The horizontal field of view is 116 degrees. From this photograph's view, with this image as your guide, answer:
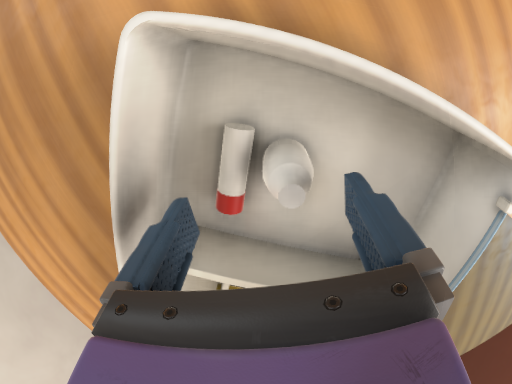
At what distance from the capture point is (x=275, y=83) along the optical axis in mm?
174

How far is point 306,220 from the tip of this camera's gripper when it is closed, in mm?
86

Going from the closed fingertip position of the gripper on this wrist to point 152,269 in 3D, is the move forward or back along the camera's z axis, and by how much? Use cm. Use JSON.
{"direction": "back", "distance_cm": 5.6}

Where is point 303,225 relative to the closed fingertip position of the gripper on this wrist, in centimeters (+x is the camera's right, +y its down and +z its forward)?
(3.7, 2.3, 7.7)

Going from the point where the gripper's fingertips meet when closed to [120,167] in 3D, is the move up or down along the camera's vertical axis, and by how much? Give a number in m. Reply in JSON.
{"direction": "up", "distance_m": 0.021}

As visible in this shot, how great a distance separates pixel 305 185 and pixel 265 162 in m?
0.034

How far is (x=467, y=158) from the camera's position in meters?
0.165

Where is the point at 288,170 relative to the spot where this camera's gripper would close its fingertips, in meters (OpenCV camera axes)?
(0.013, -0.021, -0.002)

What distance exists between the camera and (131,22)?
84 millimetres

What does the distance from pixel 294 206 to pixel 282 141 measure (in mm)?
59

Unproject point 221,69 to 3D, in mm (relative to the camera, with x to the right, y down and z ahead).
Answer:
(-26, -91, 171)

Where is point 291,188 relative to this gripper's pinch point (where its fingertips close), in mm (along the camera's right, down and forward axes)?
(13, -10, -11)

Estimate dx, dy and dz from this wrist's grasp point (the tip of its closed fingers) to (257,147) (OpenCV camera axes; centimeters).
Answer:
(-0.6, -4.3, 4.5)

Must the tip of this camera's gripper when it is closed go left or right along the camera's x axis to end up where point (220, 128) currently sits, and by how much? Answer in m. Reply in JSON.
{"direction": "left", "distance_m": 0.035}

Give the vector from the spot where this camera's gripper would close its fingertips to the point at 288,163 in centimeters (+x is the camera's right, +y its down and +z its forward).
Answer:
(1.3, -2.6, 0.1)

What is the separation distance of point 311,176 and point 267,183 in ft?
0.095

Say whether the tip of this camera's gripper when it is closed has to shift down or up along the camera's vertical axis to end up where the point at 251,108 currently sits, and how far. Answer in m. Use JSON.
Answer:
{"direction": "up", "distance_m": 0.071}

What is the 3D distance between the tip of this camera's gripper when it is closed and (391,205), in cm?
7.4

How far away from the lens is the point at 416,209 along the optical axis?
0.217m

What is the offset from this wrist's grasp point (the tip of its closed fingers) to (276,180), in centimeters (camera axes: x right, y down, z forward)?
(0.6, -1.5, 0.0)
